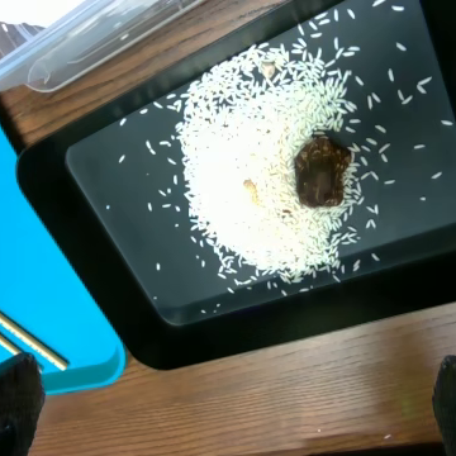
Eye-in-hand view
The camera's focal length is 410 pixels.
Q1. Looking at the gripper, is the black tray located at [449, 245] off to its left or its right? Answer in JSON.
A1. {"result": "right"}

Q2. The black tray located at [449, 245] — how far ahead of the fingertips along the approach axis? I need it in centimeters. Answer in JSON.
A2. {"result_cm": 16.6}

